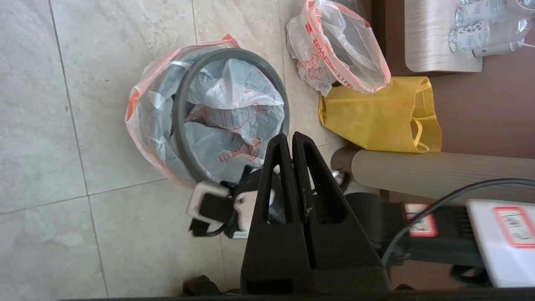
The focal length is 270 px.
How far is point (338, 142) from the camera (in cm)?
109.3
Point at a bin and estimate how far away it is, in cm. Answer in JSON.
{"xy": [155, 126], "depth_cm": 41.8}
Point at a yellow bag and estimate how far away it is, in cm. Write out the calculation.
Position in the image: (376, 113)
Opposite edges: (319, 116), (436, 114)
Span in pixels = √((436 − 319)² + (116 − 114)²) = 117 px
Actual span ≈ 37.6 cm
Distance from the camera = focal length × actual span ÷ span in pixels = 270 × 37.6 ÷ 117 = 86.8 cm
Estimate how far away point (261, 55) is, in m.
0.861
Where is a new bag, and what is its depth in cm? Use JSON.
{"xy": [234, 105], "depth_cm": 49.8}
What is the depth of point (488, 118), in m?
0.935
